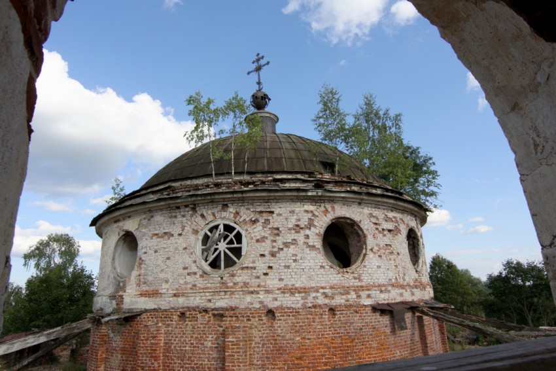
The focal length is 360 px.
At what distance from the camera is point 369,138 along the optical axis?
1981cm

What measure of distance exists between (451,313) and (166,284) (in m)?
7.41

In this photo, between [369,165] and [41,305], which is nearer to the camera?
[369,165]

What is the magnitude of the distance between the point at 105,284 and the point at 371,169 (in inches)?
463

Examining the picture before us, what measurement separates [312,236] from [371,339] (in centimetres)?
277

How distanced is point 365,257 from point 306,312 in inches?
83.7

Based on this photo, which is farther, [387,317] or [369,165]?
[369,165]

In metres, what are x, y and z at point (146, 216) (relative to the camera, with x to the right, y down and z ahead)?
(-3.55, 0.85, 9.79)

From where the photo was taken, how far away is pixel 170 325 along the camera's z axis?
863 cm

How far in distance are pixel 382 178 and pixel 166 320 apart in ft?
40.0

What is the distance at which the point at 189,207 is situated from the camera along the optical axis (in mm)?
9305

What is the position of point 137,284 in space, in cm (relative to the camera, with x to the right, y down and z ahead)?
(-359, 254, 930)

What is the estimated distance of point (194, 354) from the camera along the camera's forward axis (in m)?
8.26

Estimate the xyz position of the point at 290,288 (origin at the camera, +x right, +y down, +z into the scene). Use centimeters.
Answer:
(28, 238, 843)

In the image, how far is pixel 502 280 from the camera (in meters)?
29.0

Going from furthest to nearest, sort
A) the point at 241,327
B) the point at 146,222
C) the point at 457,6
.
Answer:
1. the point at 146,222
2. the point at 241,327
3. the point at 457,6

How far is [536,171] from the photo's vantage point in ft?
5.86

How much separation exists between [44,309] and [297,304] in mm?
18901

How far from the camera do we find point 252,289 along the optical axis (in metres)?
8.41

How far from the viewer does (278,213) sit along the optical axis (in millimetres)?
8977

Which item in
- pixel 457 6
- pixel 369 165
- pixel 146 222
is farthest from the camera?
pixel 369 165

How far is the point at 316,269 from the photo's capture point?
866 centimetres
